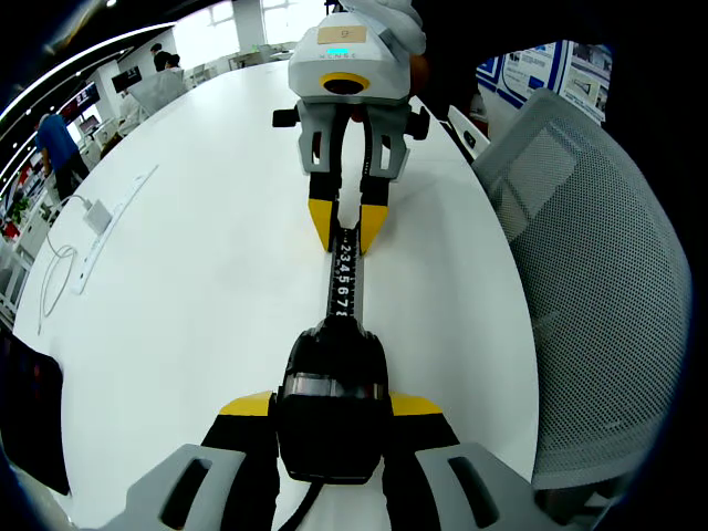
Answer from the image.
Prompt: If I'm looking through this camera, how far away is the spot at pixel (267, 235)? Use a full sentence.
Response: The picture puts the spot at pixel (267, 235) at a depth of 22.3cm.

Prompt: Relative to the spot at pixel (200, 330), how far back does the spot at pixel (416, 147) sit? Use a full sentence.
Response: Along the optical axis, the spot at pixel (416, 147) is offset behind the spot at pixel (200, 330) by 14.1cm.

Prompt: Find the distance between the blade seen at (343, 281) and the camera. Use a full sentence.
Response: The distance from the camera to the blade seen at (343, 281) is 18.9cm.

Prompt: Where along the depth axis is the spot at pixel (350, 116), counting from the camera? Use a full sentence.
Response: From where the picture was taken, the spot at pixel (350, 116) is about 16.4cm away.

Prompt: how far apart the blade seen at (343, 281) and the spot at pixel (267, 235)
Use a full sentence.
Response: The spot at pixel (267, 235) lies at a distance from the blade seen at (343, 281) of about 9.4cm.

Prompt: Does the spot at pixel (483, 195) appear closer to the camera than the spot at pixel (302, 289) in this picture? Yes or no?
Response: no

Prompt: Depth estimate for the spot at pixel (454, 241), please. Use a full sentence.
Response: From the lens, the spot at pixel (454, 241) is about 22.1cm away.

